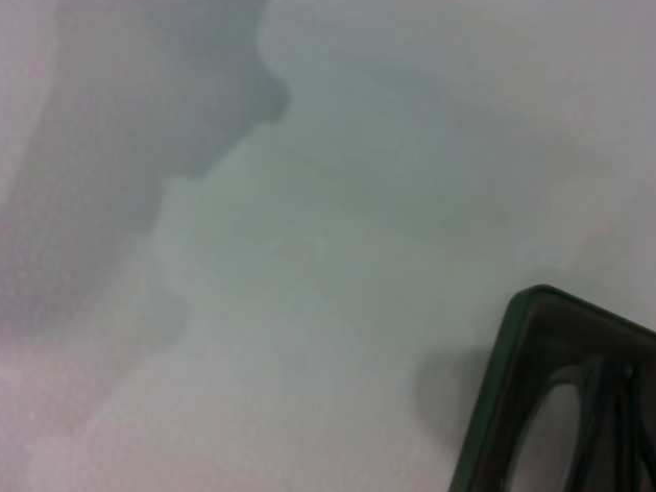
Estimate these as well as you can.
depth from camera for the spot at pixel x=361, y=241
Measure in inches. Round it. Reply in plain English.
Looking through the camera, the spot at pixel x=361, y=241 is about 9 inches away.

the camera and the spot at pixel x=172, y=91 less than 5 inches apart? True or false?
false

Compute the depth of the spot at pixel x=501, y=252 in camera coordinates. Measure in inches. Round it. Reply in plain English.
The estimated depth of the spot at pixel x=501, y=252 from the camera is 9 inches.

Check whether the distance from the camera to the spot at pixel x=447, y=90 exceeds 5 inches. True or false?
true

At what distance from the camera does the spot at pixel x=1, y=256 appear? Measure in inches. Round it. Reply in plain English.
Seen from the camera, the spot at pixel x=1, y=256 lies at a depth of 8 inches.

